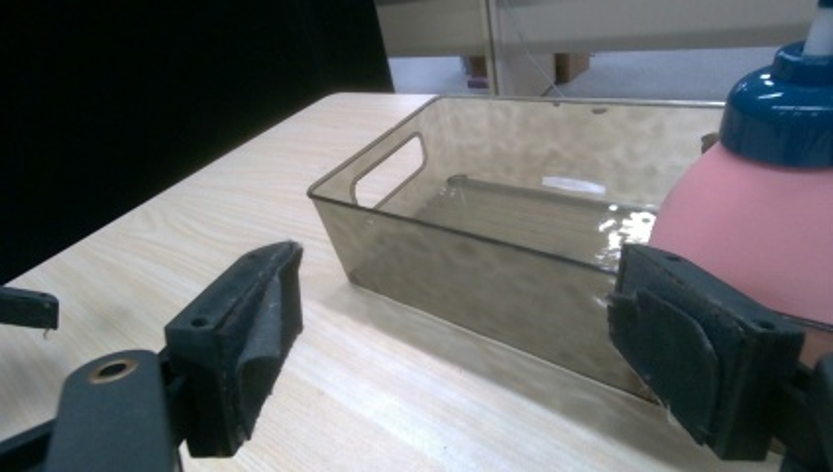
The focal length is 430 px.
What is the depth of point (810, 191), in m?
0.120
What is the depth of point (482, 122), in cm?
33.9
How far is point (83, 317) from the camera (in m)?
0.346
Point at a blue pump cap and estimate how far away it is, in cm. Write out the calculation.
Pixel: (777, 128)
Edges: (777, 54), (777, 164)
Span in pixels = 164 - 54 = 110 px
Actual span ≈ 3.1 cm
Depth = focal length × actual span / span in pixels = 430 × 3.1 / 110 = 12.1 cm
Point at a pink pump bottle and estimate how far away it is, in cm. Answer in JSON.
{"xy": [745, 219], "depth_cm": 13.0}
